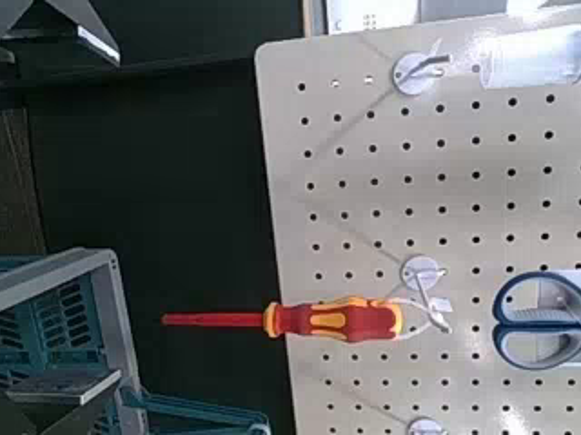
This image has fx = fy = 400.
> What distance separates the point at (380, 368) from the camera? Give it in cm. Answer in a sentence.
Along the camera's viewing axis, the point at (380, 368) is 38.5 cm out.
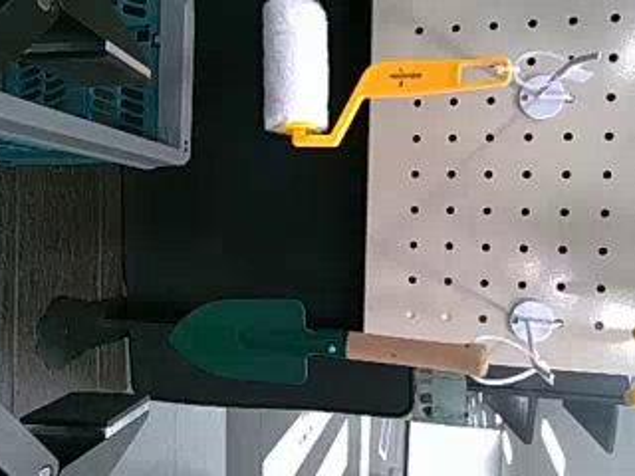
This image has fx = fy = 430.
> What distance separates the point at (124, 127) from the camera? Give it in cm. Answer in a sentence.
Along the camera's viewing axis, the point at (124, 127) is 31.0 cm out.
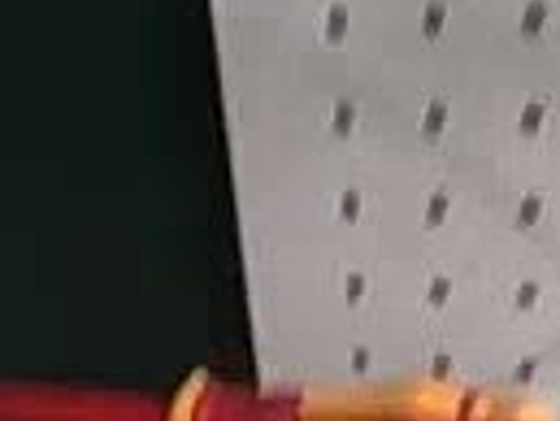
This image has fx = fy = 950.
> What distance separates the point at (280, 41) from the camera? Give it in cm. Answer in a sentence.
Along the camera's viewing axis, the point at (280, 41) is 29.8 cm out.
